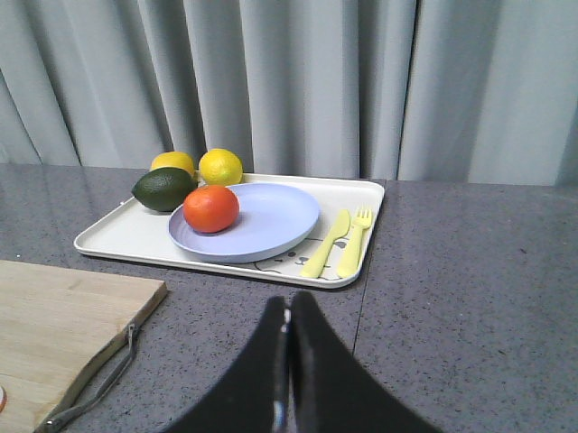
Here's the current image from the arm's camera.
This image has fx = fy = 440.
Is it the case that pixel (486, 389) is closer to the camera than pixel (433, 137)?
yep
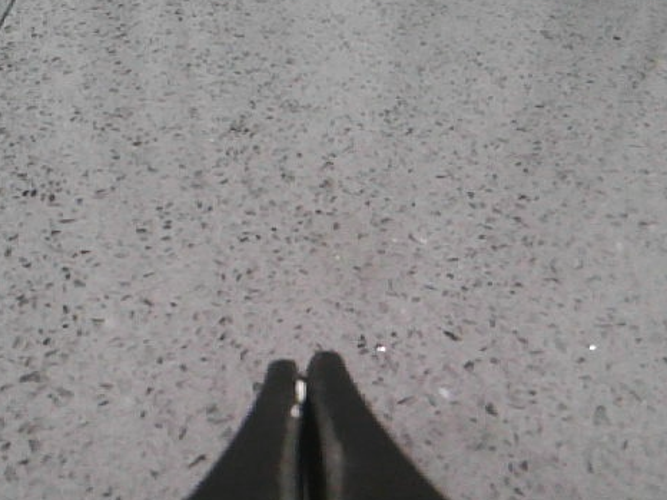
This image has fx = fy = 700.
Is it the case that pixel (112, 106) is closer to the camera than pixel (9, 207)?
nope
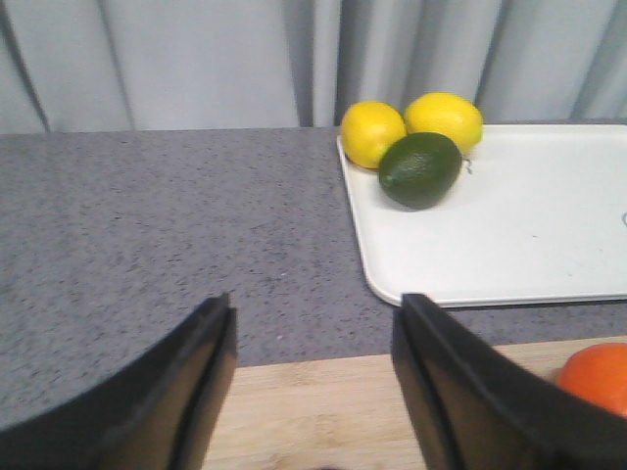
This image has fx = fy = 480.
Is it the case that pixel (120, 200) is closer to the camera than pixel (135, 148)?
yep
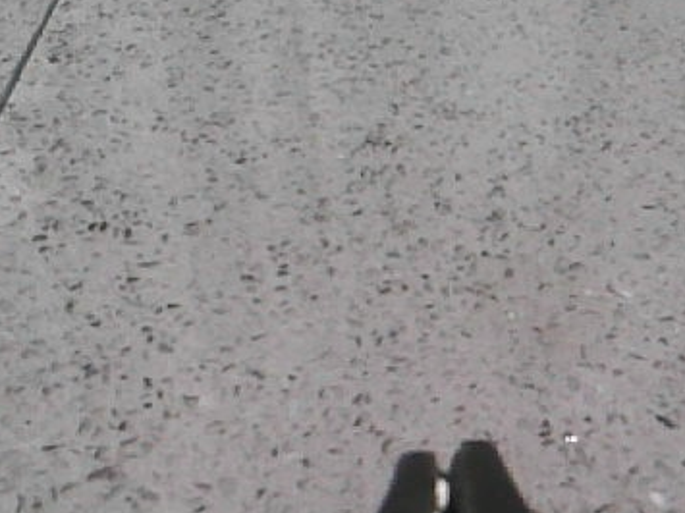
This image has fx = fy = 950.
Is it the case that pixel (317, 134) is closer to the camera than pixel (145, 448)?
nope
